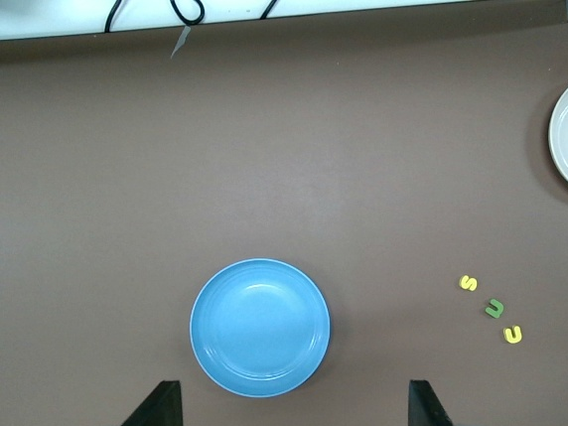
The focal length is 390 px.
**Question:** What's the straight-line gap from fingertip to the blue plate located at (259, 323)? A rough figure will do. Answer in a sentence.
**Answer:** Measured at the fingertips, my distance to the blue plate is 0.41 m.

